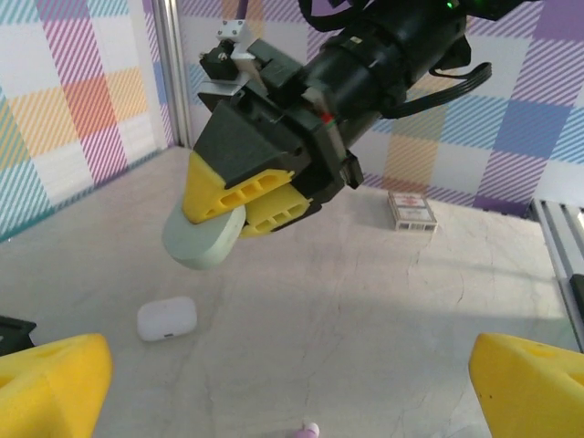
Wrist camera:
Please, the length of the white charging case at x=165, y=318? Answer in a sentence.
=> It's 6 cm long.
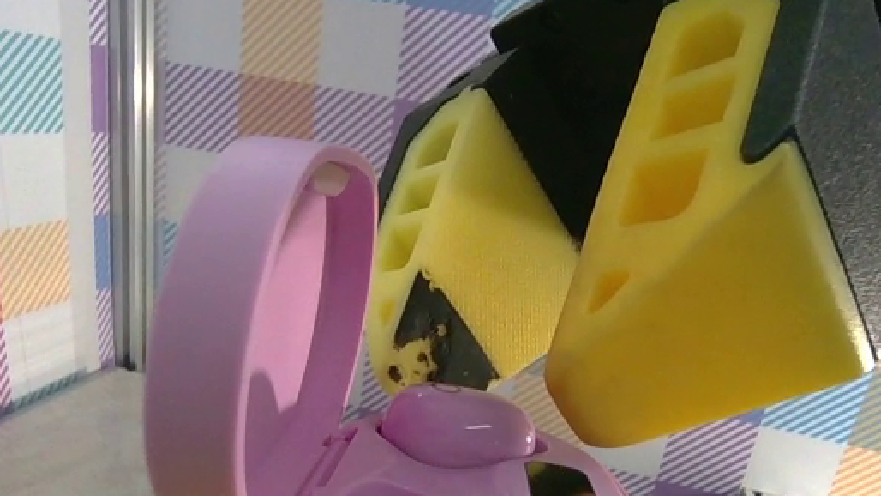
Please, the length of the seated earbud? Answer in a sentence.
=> It's 2 cm long.
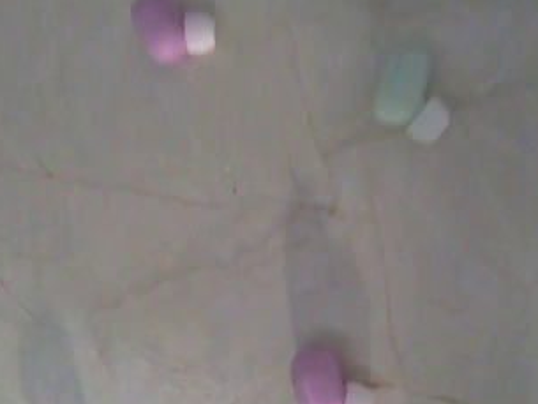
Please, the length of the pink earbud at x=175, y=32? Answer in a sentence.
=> It's 3 cm long.
